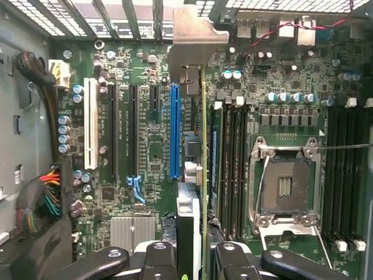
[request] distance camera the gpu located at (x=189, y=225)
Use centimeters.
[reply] Its depth is about 12.7 cm.
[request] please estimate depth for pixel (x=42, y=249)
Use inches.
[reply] 7.3 in.
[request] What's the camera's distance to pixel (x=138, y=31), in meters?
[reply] Around 0.239 m.
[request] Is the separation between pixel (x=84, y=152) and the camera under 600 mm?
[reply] yes
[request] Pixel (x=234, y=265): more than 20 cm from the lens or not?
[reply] no
